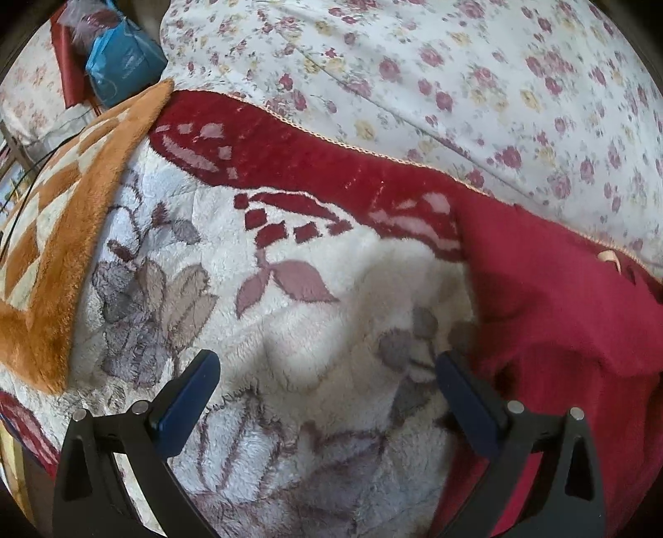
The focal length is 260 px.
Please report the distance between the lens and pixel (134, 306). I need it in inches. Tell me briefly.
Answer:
6.7 in or so.
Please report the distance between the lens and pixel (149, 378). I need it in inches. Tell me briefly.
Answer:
5.9 in or so.
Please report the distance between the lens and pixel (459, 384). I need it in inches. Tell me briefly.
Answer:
3.3 in or so.
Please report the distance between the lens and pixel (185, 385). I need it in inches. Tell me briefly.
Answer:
3.0 in or so.
